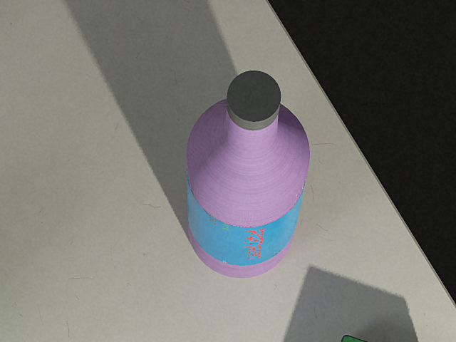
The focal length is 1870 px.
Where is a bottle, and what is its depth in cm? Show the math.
Location: (246, 178)
Endpoints: (187, 174), (306, 174)
Apparent span = 306 - 187 = 119 px
Actual span ~ 7.4 cm
Distance = focal length * actual span / apparent span = 1870 * 7.4 / 119 = 116.3 cm
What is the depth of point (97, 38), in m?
1.363
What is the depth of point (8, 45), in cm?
136.0
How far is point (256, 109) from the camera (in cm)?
103.5
